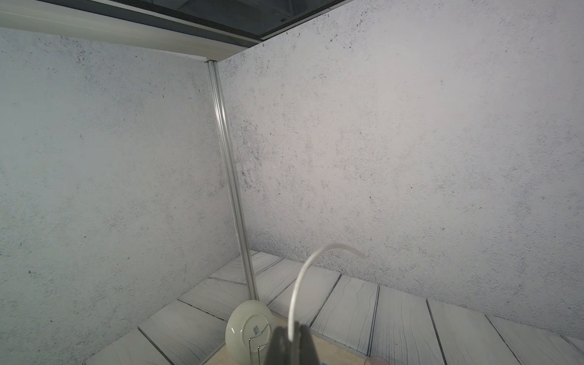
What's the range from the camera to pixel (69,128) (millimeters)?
556 mm.

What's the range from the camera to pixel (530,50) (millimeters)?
420 mm.

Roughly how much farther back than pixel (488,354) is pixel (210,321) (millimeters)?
321 mm.

